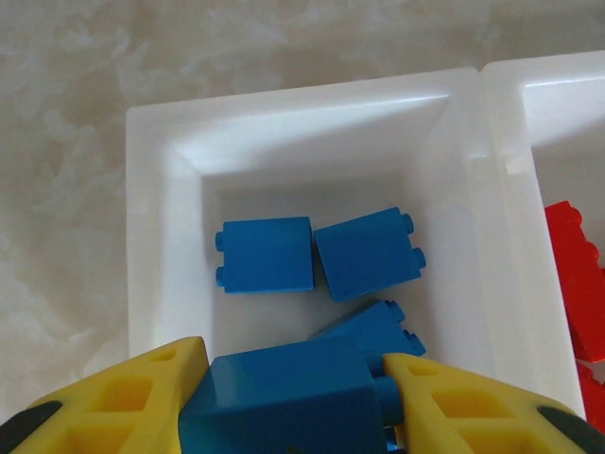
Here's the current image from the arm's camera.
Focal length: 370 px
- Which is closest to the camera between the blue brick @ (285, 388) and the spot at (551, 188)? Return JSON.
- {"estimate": "blue brick @ (285, 388)"}
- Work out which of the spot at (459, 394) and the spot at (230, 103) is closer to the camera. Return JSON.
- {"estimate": "spot at (459, 394)"}
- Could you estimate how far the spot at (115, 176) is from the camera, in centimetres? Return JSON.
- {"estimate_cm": 21.0}
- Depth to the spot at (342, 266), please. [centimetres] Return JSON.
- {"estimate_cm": 15.8}
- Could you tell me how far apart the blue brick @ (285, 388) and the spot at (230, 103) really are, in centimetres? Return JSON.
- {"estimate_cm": 9.3}
